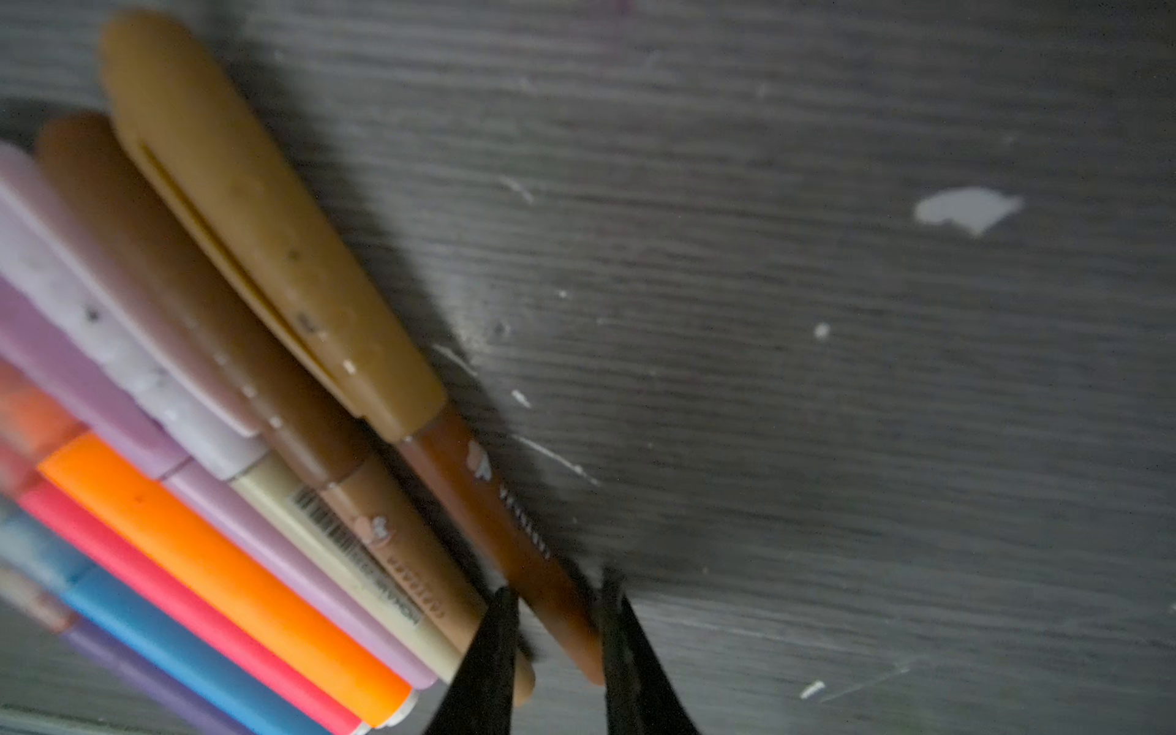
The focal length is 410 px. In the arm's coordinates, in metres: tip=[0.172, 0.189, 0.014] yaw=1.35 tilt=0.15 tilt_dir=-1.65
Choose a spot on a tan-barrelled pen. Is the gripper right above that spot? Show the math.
Tan-barrelled pen: at (312, 432)
Going straight down, the gripper lands at: (559, 606)
Offset right in the picture ≈ -0.042 m
Offset up in the picture ≈ 0.047 m
Picture right, in the arm's axes = (cos(yaw), sin(yaw)) = (cos(1.35), sin(1.35)) = (0.219, 0.976)
Picture up, in the arm's axes = (-sin(yaw), cos(yaw)) = (-0.976, 0.219)
Move = offset right × picture right + offset up × picture up = -0.042 × (0.219, 0.976) + 0.047 × (-0.976, 0.219) = (-0.055, -0.031) m
Target = tip + move = (0.172, 0.189) + (-0.055, -0.031) = (0.117, 0.158) m
Distance to move = √((-0.055)² + (-0.031)²) = 0.063 m
Lined up (within 0.02 m)? 0.063 ≥ 0.02, so no
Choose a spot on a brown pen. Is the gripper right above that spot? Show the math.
Brown pen: at (193, 139)
Going straight down, the gripper lands at: (559, 606)
Offset right in the picture ≈ -0.045 m
Offset up in the picture ≈ 0.089 m
Picture right, in the arm's axes = (cos(yaw), sin(yaw)) = (cos(1.35), sin(1.35)) = (0.219, 0.976)
Picture up, in the arm's axes = (-sin(yaw), cos(yaw)) = (-0.976, 0.219)
Move = offset right × picture right + offset up × picture up = -0.045 × (0.219, 0.976) + 0.089 × (-0.976, 0.219) = (-0.097, -0.024) m
Target = tip + move = (0.172, 0.189) + (-0.097, -0.024) = (0.075, 0.165) m
Distance to move = √((-0.097)² + (-0.024)²) = 0.100 m
Lined up (within 0.02 m)? 0.100 ≥ 0.02, so no
